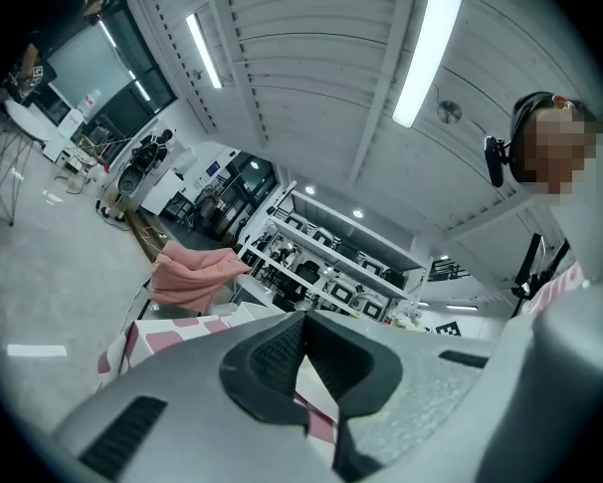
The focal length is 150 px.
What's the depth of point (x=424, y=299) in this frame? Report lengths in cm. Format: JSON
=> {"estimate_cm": 535.2}
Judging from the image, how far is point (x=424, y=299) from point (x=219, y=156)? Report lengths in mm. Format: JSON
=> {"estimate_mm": 9703}
